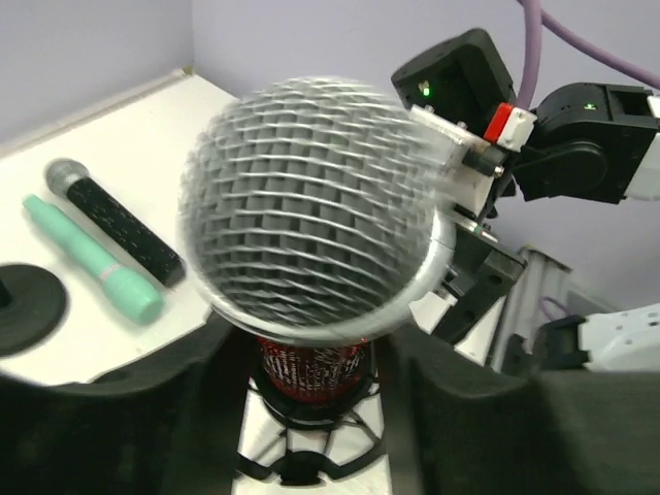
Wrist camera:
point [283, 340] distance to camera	8.2 cm
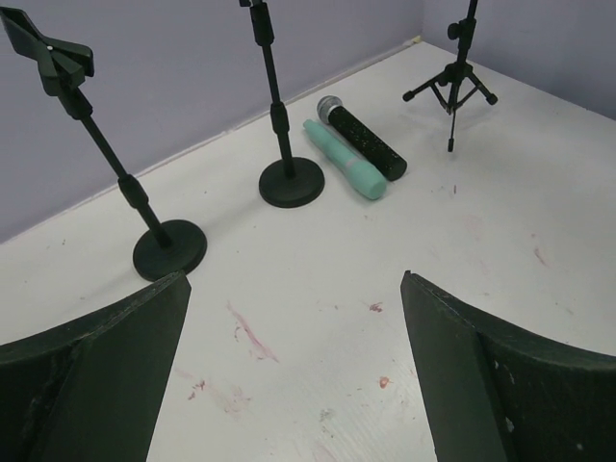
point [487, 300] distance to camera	46.5 cm
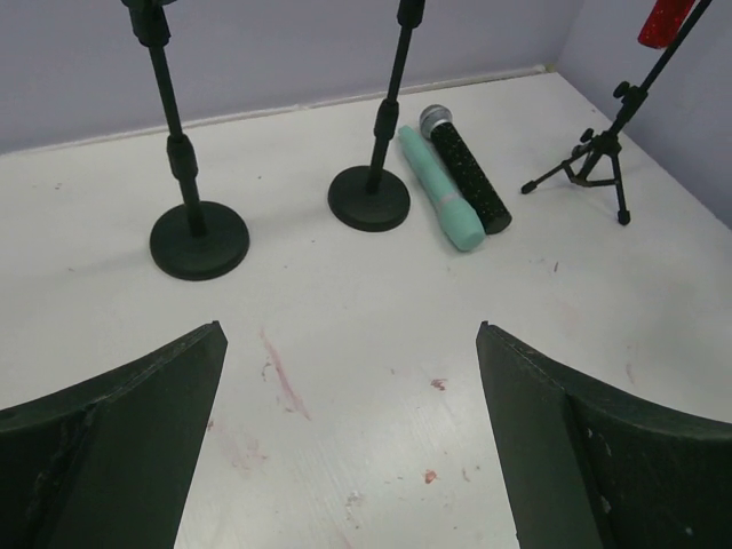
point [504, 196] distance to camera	65.1 cm
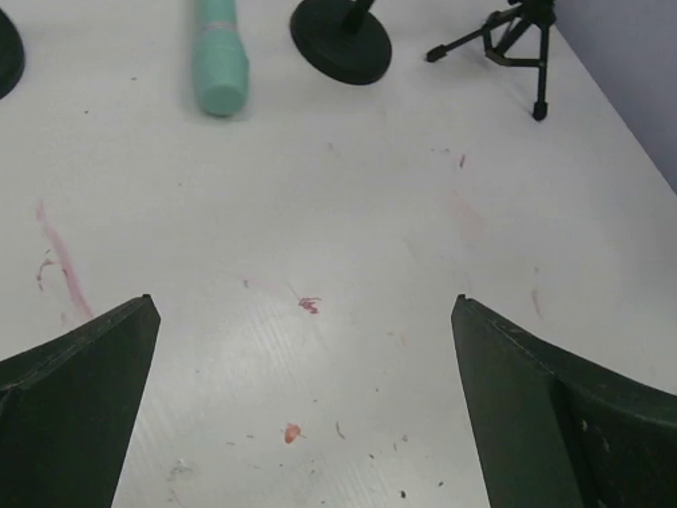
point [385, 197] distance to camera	46.9 cm
